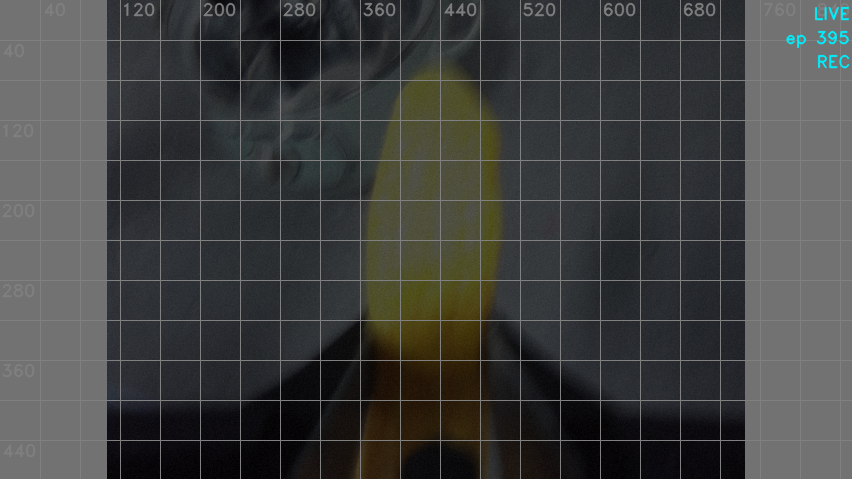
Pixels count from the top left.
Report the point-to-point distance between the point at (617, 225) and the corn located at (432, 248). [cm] 33.8
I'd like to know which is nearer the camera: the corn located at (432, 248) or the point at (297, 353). corn located at (432, 248)
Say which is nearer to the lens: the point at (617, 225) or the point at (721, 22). point at (617, 225)
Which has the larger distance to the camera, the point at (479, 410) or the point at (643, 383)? point at (643, 383)
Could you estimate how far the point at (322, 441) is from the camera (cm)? 8.2
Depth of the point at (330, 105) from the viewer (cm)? 33.5
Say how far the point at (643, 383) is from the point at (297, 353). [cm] 28.5
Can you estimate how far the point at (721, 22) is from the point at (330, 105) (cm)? 43.1
